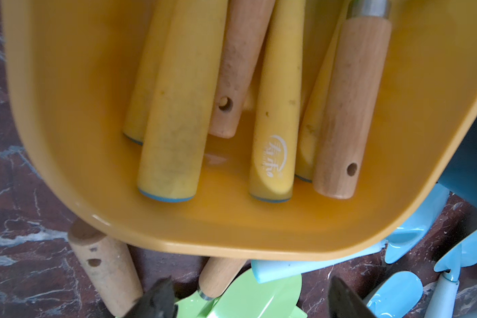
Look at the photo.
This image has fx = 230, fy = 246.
toward the yellow box at 76,5, the camera-relative depth direction for the wooden handle at 103,254: closer
Looking at the image, the yellow box at 76,5 is positioned relative to the wooden handle at 103,254 in this vertical direction: up.
Compared with the jaws, the wooden handle at 103,254 is further to the left in the image.
Best lateral move for the gripper to clear the yellow box at 76,5: right.
